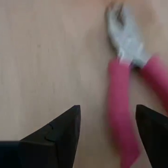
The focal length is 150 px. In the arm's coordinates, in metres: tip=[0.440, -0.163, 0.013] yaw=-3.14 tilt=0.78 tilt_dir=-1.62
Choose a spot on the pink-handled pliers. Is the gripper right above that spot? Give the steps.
Pink-handled pliers: pixel (119, 88)
Spot straight below the gripper: (107, 112)
Error right in the image ≈ 0.010 m
Error up in the image ≈ 0.018 m
Image right, in the arm's axes = (cos(yaw), sin(yaw)) = (cos(-3.14), sin(-3.14)) = (-1.000, -0.002)
Image up, in the arm's axes = (-sin(yaw), cos(yaw)) = (0.002, -1.000)
Move = error right × image right + error up × image up = 0.010 × (-1.000, -0.002) + 0.018 × (0.002, -1.000) = (-0.010, -0.018) m
Goal = tip + move = (0.440, -0.163) + (-0.010, -0.018) = (0.430, -0.181) m
Length of the move = √((-0.010)² + (-0.018)²) = 0.021 m
Lined up (within 0.02 m)? 0.021 ≥ 0.02, so no
